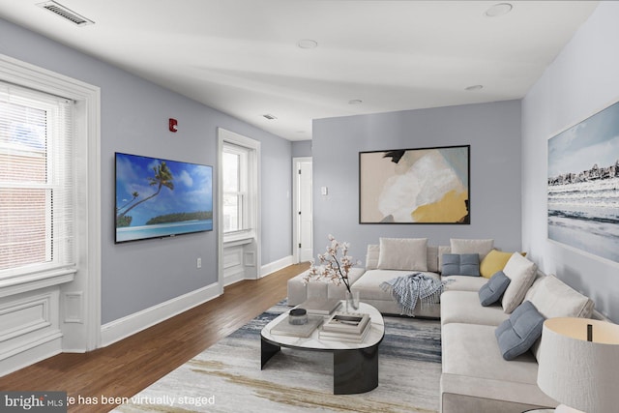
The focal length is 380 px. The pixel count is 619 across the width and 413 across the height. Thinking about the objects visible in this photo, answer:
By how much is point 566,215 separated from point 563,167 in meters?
0.38

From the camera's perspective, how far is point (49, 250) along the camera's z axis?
3.07 metres

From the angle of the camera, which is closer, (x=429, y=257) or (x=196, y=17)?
(x=196, y=17)

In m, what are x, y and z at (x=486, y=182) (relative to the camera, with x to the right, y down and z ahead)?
(2.28, -0.31, 4.82)

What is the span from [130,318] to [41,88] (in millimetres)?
2137

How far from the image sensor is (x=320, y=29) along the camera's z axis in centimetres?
273

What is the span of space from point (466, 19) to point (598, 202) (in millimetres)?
1482

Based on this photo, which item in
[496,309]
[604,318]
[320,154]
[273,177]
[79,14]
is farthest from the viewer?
[273,177]

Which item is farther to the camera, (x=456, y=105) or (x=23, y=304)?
(x=456, y=105)

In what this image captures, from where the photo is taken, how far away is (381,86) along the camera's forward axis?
13.4 feet

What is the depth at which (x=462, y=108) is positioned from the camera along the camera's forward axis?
4910 mm

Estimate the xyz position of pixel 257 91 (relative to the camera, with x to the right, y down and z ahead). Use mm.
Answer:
(-583, -1296, 4227)

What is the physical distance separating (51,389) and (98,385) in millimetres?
290

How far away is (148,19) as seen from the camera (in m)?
2.57

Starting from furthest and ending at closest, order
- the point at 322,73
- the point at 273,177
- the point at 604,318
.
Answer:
the point at 273,177
the point at 322,73
the point at 604,318

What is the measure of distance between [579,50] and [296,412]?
315 centimetres

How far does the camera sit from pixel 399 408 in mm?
2277

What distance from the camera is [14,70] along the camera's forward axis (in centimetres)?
264

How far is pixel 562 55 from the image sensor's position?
122 inches

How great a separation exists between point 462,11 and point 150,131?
3079 mm

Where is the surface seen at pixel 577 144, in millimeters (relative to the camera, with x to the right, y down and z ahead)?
(1943, -448, 2717)

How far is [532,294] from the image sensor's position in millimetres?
2602

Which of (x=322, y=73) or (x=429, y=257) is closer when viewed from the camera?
(x=322, y=73)
